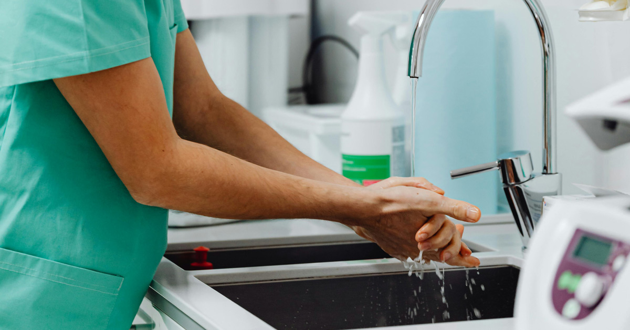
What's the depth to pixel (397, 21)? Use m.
1.578m
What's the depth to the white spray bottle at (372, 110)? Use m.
1.484m
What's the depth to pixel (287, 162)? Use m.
1.312m
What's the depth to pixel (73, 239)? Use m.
1.066m
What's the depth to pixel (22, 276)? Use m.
1.053m
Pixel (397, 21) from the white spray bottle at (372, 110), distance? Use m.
0.176m
